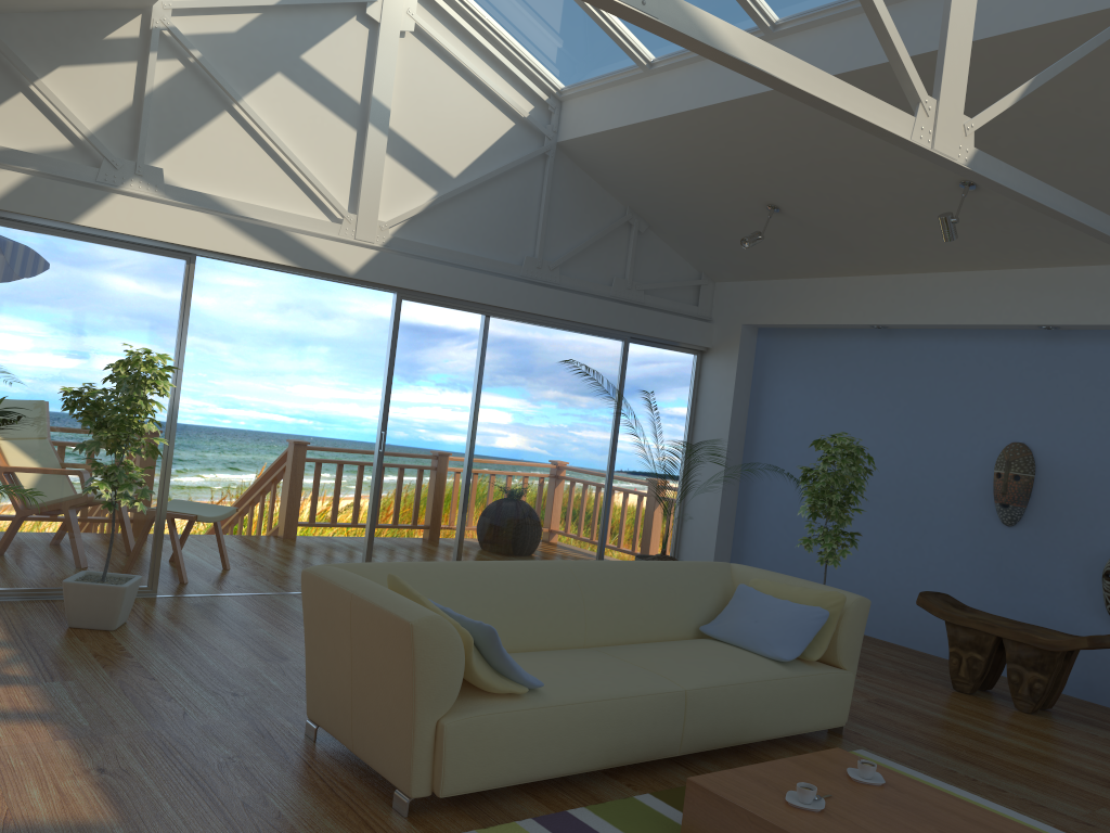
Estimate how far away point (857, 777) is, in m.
3.25
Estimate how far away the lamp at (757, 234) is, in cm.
653.3
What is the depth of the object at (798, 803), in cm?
297.3
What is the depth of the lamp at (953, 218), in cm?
544.1
